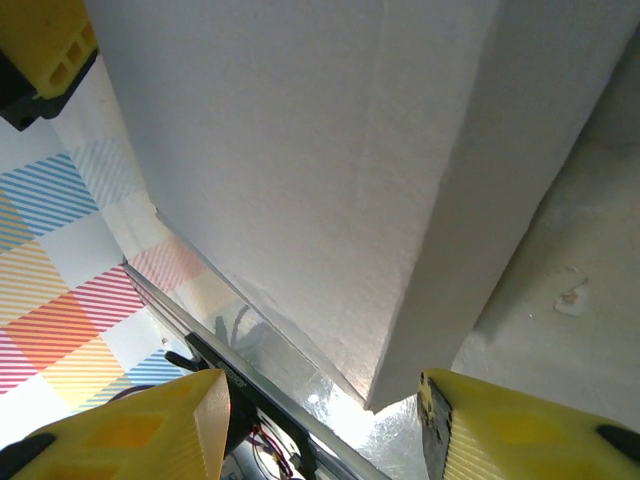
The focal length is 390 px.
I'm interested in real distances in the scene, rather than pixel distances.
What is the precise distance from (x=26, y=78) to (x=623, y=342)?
0.204 metres

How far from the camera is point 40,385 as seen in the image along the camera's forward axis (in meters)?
0.551

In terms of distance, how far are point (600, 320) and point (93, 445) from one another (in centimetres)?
10.0

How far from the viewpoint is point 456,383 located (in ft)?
0.263

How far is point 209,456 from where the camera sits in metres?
0.079

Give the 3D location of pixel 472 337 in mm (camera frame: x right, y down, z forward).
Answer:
(46, 28, 116)

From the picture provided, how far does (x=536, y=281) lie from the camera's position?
0.297 feet

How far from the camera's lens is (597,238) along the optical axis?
0.076 metres

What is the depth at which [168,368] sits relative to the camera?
0.691m

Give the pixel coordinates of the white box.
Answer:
[330, 170]

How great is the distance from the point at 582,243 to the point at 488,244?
18 millimetres

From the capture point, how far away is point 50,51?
5.90 inches

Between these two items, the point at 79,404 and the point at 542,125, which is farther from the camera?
the point at 79,404

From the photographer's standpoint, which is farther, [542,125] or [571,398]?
[571,398]

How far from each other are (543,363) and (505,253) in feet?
0.115

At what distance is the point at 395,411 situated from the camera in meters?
0.176

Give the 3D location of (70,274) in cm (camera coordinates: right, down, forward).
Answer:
(-34.0, 4.6, 54.1)

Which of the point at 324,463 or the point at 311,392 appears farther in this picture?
the point at 324,463
